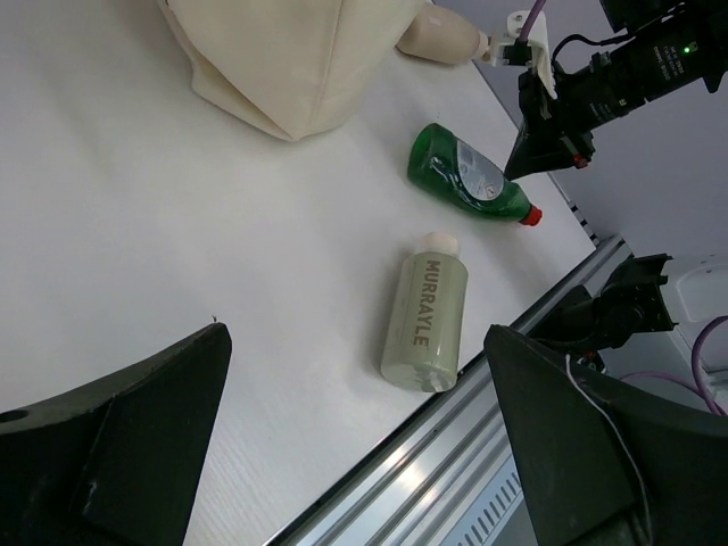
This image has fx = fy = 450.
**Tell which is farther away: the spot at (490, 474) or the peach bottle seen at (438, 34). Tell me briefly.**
The peach bottle seen at (438, 34) is farther.

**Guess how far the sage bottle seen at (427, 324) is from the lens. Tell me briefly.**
About 15.5 inches from the camera.

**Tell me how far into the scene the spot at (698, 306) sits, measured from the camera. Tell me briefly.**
17.4 inches, roughly.

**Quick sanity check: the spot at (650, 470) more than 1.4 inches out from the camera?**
yep

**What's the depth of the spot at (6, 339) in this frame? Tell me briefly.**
Around 11.3 inches.

